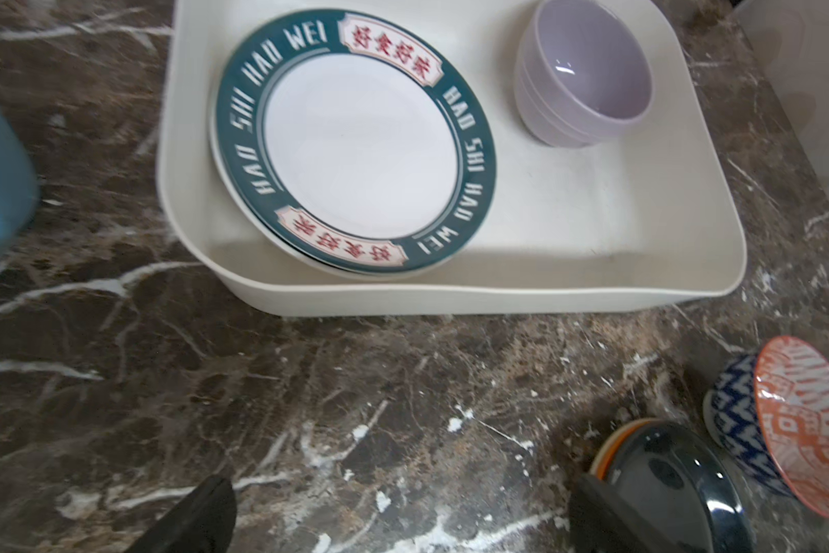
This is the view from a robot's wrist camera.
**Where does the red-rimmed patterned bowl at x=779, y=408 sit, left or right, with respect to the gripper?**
Right

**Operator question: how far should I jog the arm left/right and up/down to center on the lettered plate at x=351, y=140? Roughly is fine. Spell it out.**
Left three centimetres; up seven centimetres

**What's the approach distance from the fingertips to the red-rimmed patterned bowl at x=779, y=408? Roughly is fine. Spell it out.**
Sixteen centimetres

